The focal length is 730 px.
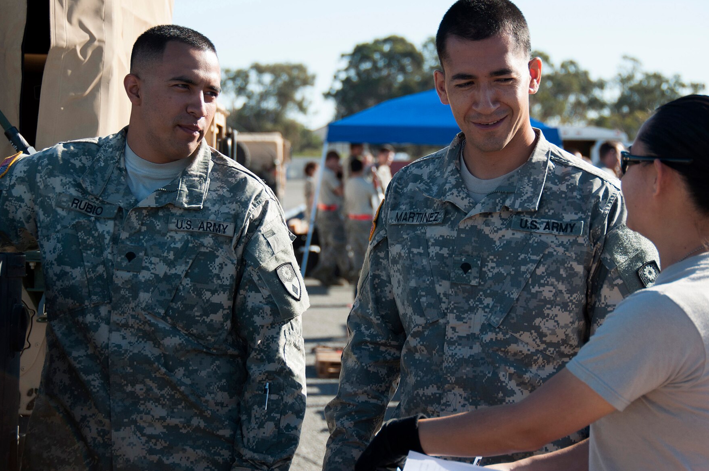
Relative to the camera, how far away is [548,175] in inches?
88.3

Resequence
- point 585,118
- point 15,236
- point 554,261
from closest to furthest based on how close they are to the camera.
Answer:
point 554,261 < point 15,236 < point 585,118

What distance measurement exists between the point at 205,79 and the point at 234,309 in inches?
32.1

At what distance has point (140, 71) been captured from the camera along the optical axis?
8.56 ft

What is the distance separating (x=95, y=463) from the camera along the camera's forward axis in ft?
7.86

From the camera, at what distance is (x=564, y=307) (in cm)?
211

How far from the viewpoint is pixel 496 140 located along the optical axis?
223cm

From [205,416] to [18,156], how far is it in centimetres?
119

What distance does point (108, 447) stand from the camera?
2.39 metres

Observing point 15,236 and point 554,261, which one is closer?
point 554,261

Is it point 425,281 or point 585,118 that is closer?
point 425,281

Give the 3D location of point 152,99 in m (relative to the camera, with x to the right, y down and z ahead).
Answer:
(-0.70, -0.47, 2.56)

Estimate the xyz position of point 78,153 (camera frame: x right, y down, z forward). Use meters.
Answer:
(-0.98, -0.29, 2.61)

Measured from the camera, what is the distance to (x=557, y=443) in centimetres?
210

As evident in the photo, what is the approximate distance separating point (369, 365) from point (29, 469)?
1175 mm

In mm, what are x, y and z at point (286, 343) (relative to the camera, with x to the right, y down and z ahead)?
(-222, 354, 2395)

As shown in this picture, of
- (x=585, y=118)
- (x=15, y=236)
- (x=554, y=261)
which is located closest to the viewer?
(x=554, y=261)

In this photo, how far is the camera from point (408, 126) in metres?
9.00

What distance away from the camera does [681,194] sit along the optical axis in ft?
4.88

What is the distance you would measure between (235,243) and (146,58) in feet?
2.47

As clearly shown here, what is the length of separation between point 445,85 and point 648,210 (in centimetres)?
97

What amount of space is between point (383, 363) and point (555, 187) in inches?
30.4
